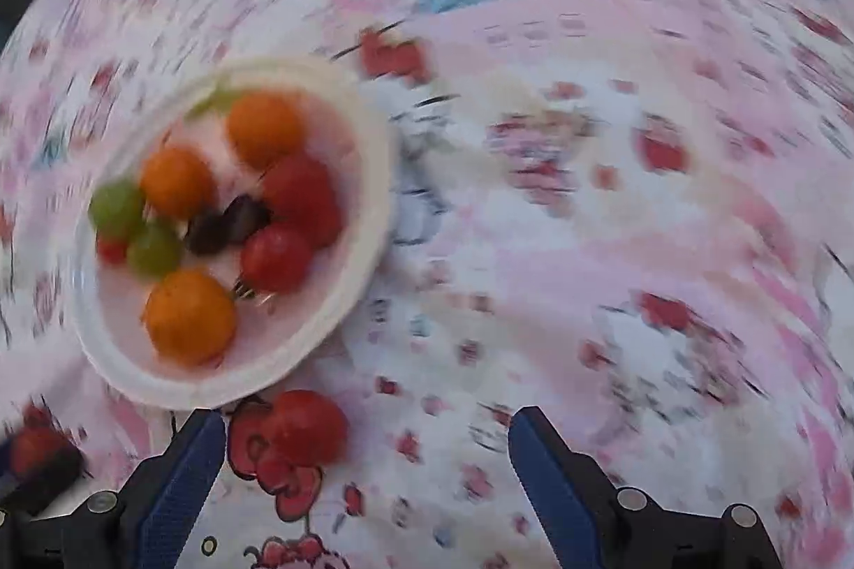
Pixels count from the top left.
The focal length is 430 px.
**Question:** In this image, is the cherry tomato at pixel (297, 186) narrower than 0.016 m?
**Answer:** no

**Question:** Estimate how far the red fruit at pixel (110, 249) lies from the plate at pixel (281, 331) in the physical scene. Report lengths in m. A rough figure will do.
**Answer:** 0.12 m

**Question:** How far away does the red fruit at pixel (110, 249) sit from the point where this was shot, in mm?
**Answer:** 214 mm

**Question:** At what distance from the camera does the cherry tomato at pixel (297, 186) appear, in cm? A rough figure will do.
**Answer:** 19 cm

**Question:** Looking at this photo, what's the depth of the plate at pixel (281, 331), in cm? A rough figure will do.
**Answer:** 19 cm

